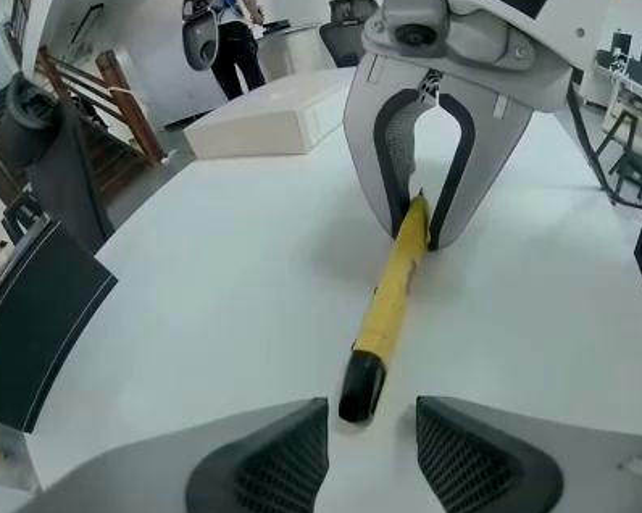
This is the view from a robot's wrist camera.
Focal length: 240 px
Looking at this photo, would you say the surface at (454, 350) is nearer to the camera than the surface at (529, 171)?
Yes.
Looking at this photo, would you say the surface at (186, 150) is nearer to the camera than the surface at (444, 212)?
No.
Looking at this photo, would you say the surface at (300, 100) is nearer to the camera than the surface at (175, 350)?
No.
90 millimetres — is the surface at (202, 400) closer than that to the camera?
No.
